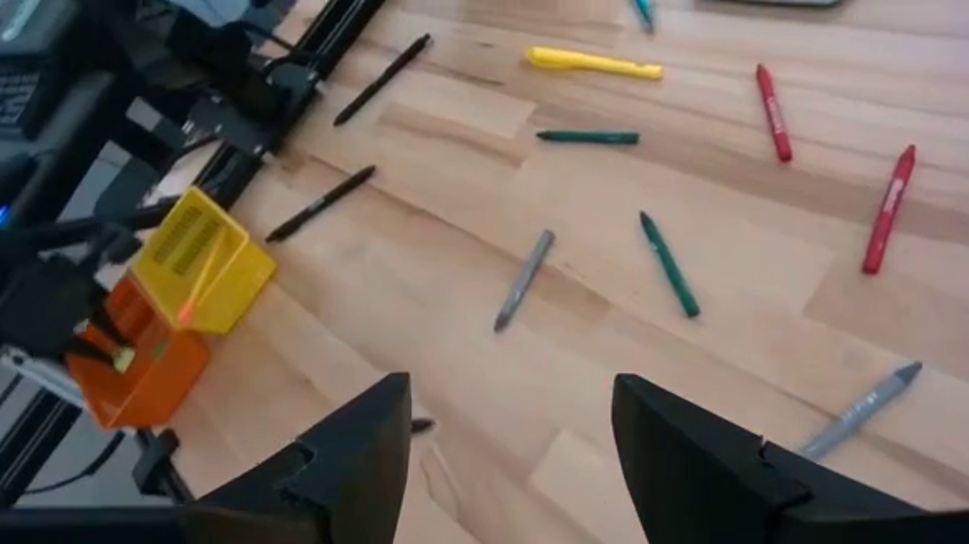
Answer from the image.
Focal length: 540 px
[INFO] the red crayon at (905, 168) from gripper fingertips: 13.6 inches.
